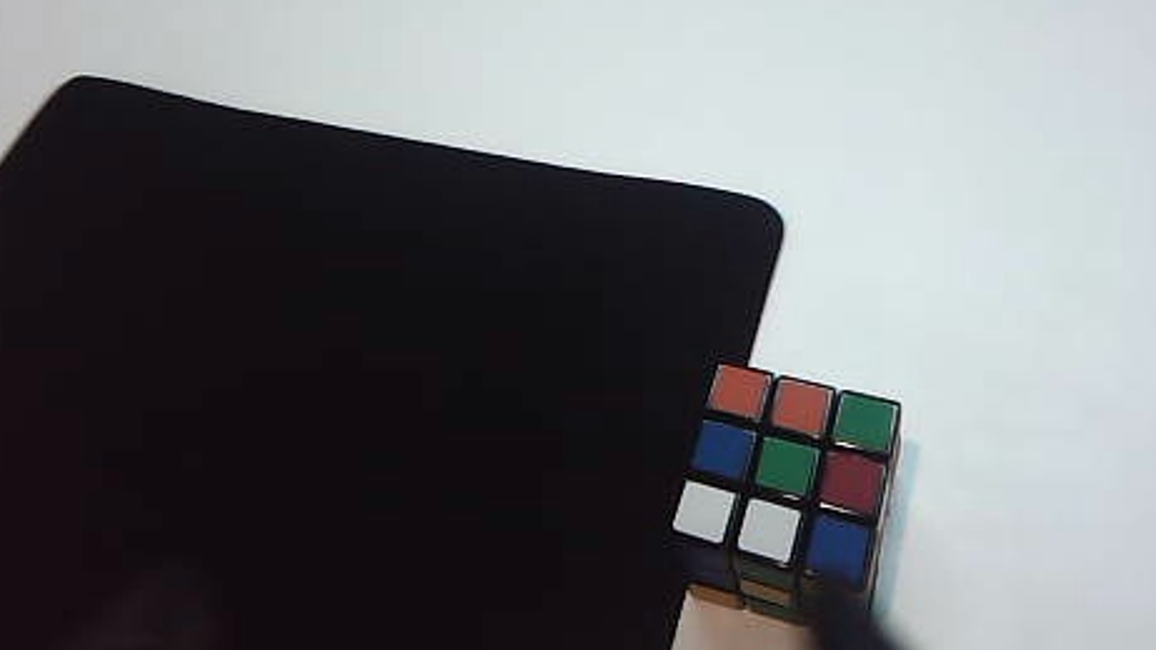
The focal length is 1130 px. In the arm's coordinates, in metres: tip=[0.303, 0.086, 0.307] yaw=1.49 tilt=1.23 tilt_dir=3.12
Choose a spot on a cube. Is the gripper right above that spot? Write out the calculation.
Cube: at (794, 456)
Going straight down, the gripper lands: below the image
Offset right in the image ≈ 0.027 m
Offset up in the image ≈ 0.112 m
Image right, in the arm's axes = (cos(yaw), sin(yaw)) = (cos(1.49), sin(1.49)) = (0.081, 0.997)
Image up, in the arm's axes = (-sin(yaw), cos(yaw)) = (-0.997, 0.081)
Move = offset right * image right + offset up * image up = 0.027 * (0.081, 0.997) + 0.112 * (-0.997, 0.081) = (-0.109, 0.036) m
Goal = tip + move = (0.303, 0.086) + (-0.109, 0.036) = (0.194, 0.122) m
Distance to move = sqrt((-0.109)^2 + 0.036^2) = 0.115 m
Lined up (within 0.02 m)? 0.115 >= 0.02, so no
